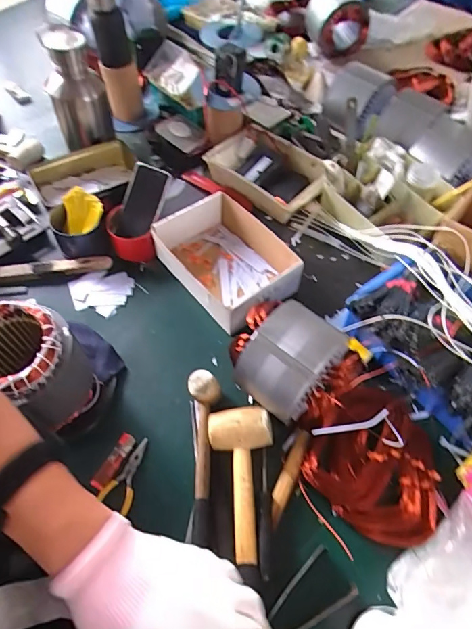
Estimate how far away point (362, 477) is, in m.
0.582
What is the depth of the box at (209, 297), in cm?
78.6
